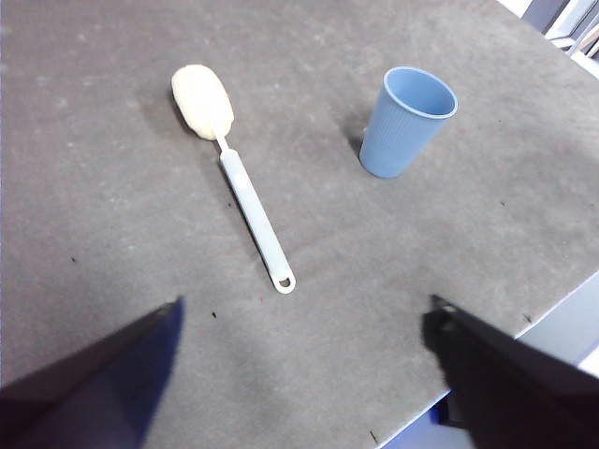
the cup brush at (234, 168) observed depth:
42.7 centimetres.
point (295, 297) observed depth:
38.4 centimetres.
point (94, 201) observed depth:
38.8 centimetres.
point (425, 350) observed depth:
38.7 centimetres.
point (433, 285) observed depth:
43.4 centimetres.
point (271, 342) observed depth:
35.3 centimetres.
